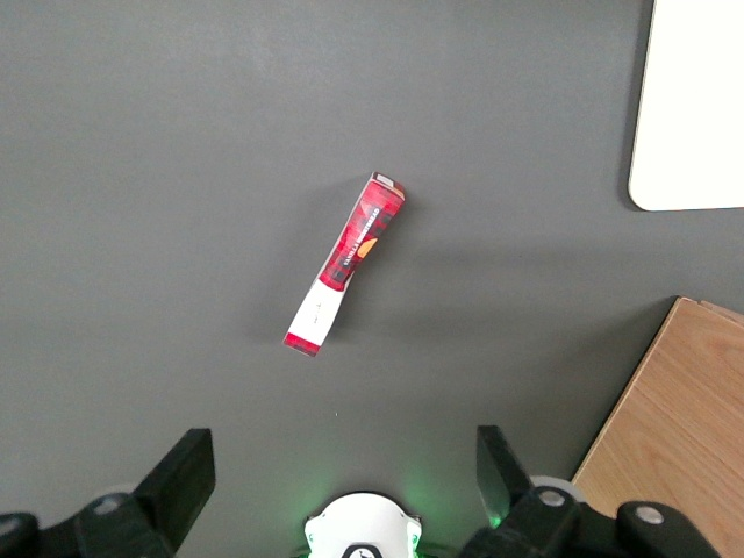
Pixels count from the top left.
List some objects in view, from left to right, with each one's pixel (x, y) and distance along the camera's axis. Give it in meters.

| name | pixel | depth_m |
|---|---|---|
| red and white box | [381, 198] | 0.461 |
| white panel | [689, 144] | 0.543 |

